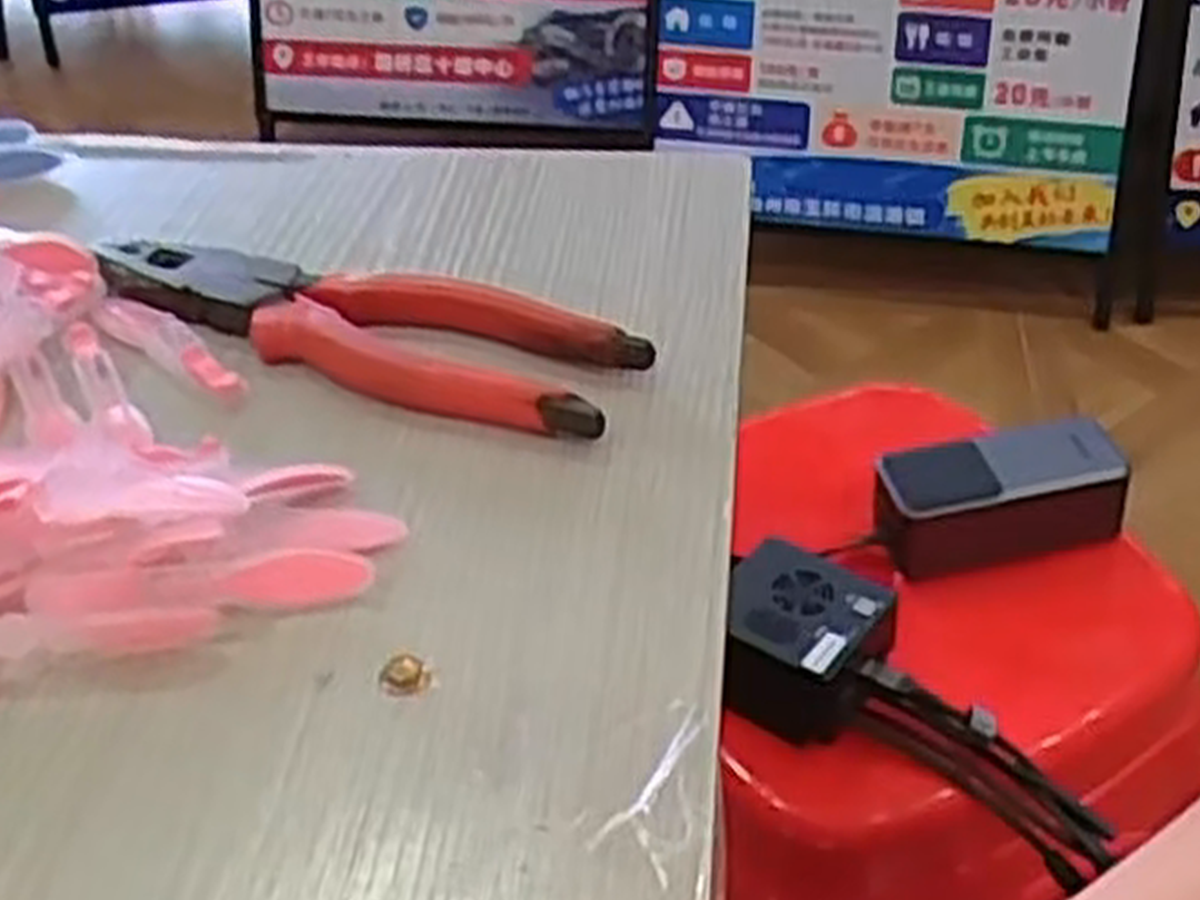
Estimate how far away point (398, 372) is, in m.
0.430
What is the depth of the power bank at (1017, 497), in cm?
74.8
